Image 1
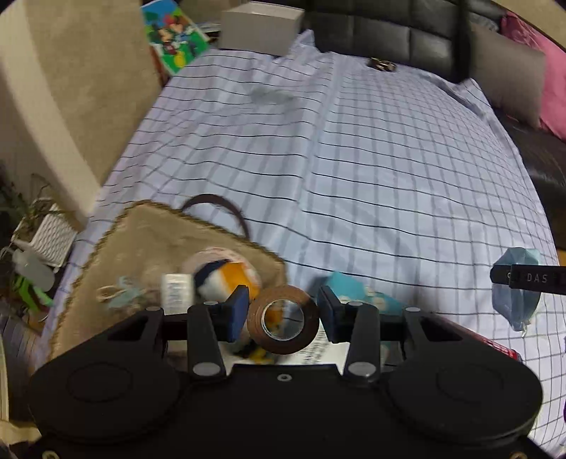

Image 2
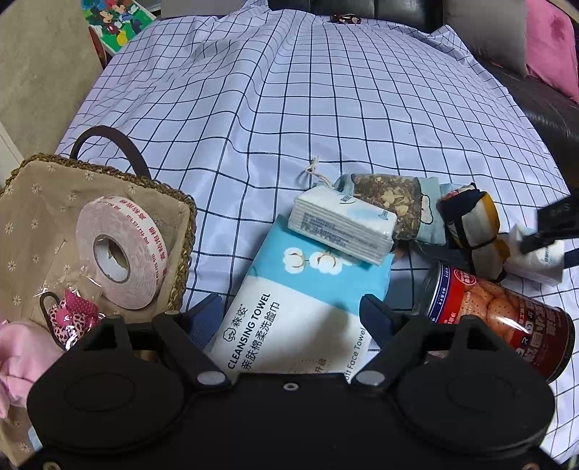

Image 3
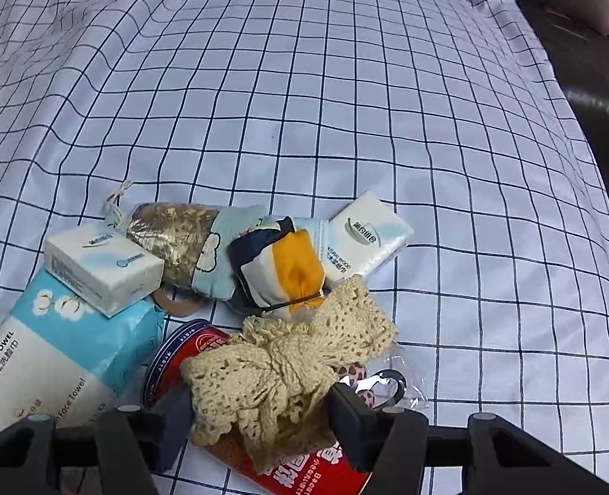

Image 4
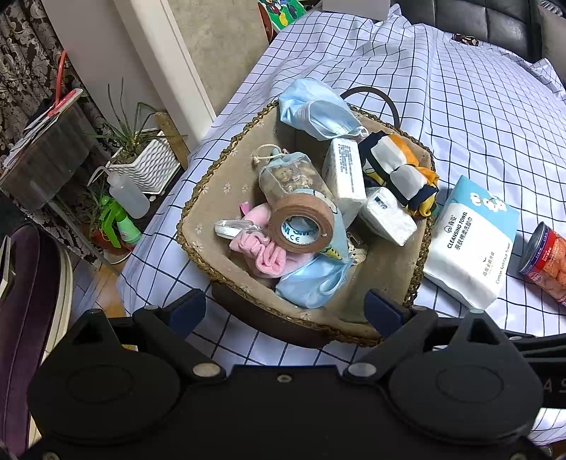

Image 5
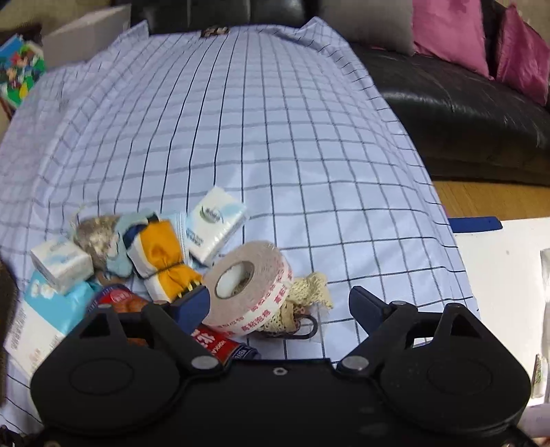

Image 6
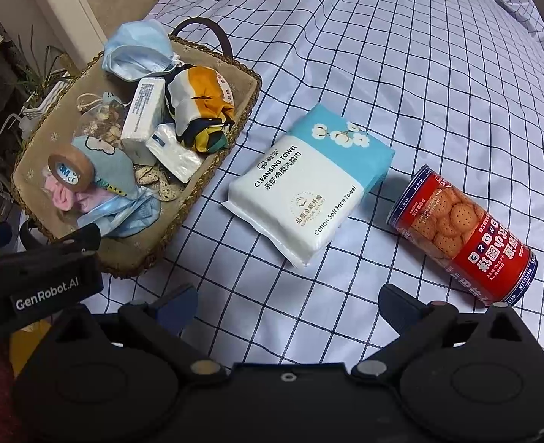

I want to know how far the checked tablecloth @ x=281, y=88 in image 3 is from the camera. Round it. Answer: about 16 inches
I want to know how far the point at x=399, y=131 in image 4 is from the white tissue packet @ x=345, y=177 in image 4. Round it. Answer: about 4 inches
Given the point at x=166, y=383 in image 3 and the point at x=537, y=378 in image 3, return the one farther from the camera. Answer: the point at x=537, y=378 in image 3
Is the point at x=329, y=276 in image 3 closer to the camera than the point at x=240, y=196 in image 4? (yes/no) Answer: no
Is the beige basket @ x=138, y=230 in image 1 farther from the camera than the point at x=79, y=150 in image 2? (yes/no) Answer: yes
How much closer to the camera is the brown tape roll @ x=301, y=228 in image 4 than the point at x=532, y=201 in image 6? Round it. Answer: 3 inches
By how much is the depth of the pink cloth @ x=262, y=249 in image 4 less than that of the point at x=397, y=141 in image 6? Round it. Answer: 5 inches
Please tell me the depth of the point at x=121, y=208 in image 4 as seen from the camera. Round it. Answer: about 26 inches
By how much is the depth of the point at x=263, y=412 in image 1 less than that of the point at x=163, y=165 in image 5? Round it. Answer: 10 inches
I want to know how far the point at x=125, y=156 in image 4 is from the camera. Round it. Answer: about 20 inches
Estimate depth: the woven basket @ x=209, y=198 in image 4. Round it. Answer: about 8 inches
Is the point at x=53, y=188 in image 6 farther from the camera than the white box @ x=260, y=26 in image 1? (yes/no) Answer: no
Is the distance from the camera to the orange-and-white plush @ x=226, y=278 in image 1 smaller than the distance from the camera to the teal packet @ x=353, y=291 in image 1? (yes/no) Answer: yes
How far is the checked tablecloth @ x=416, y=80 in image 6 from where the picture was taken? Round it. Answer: about 13 inches
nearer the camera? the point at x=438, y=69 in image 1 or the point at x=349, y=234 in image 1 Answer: the point at x=349, y=234 in image 1
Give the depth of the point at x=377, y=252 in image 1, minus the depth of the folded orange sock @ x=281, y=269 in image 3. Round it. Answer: 4 inches
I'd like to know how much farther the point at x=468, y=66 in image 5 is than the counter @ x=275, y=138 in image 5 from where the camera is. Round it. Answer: about 14 inches
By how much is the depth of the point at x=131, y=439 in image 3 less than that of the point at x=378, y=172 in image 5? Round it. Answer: 9 inches
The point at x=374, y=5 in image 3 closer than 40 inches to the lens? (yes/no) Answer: yes
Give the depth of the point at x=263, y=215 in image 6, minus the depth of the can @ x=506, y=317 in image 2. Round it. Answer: 4 inches
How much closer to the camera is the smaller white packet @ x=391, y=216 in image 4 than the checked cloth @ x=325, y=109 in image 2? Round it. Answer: 4 inches
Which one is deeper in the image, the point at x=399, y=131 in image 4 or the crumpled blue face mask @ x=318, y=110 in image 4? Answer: the point at x=399, y=131 in image 4
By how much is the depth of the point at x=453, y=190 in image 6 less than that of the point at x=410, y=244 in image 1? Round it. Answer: 5 inches
